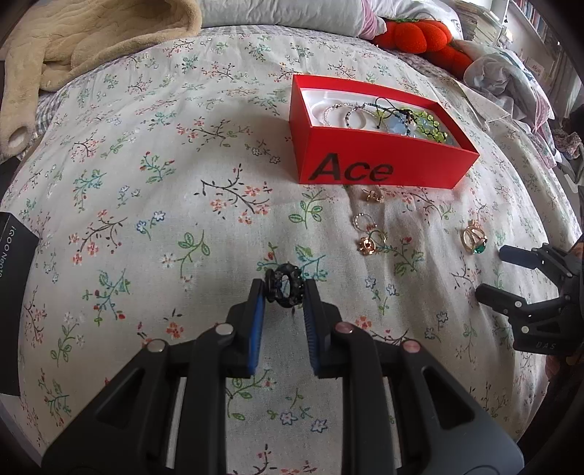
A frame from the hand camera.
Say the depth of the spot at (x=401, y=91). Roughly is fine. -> 182 millimetres
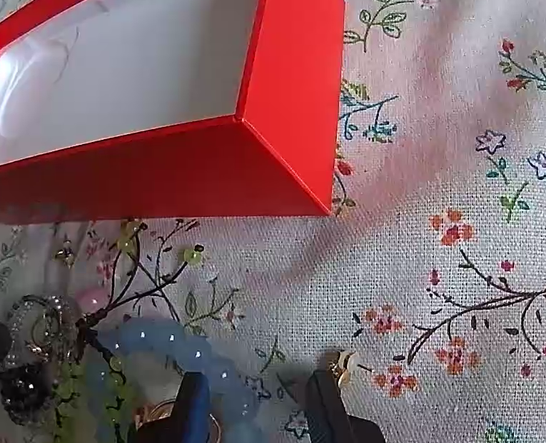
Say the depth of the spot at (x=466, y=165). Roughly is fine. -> 119 millimetres
